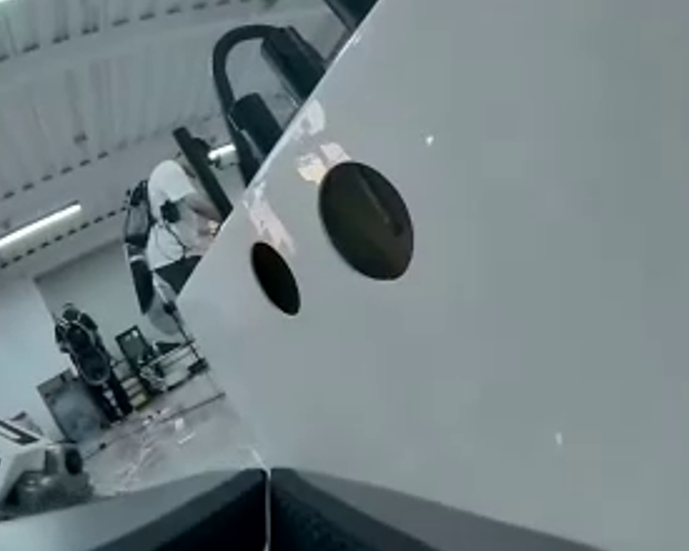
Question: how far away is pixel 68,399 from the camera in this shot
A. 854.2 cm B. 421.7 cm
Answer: B

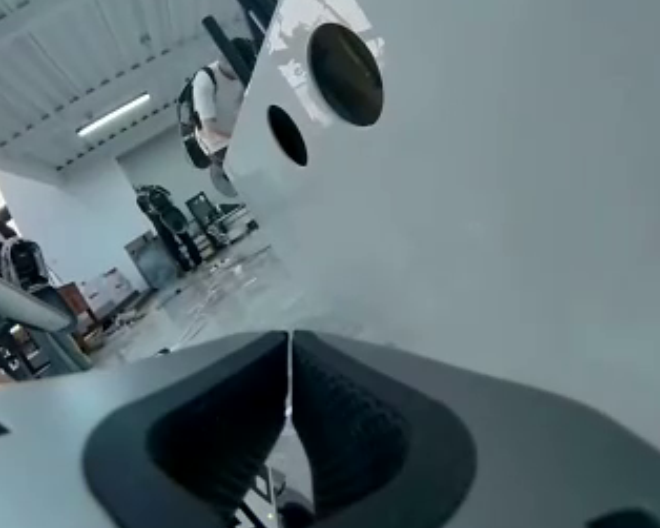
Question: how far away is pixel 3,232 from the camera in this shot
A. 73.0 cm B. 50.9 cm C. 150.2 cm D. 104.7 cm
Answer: C

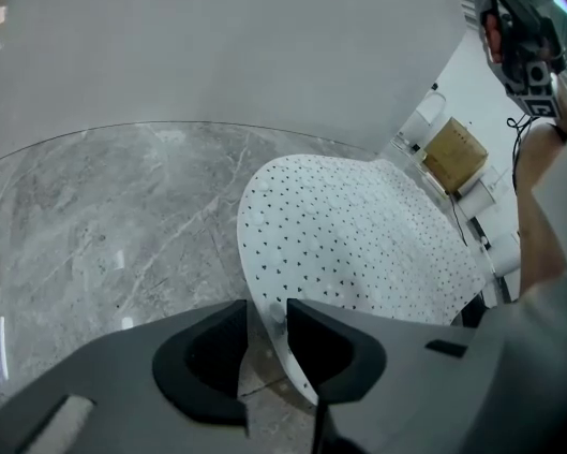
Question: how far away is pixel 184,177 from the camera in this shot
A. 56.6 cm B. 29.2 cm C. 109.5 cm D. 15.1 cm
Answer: D

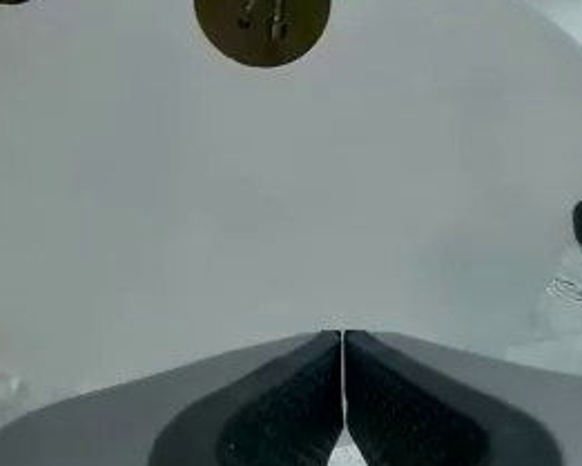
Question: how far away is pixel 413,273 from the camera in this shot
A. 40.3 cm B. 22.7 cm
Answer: A

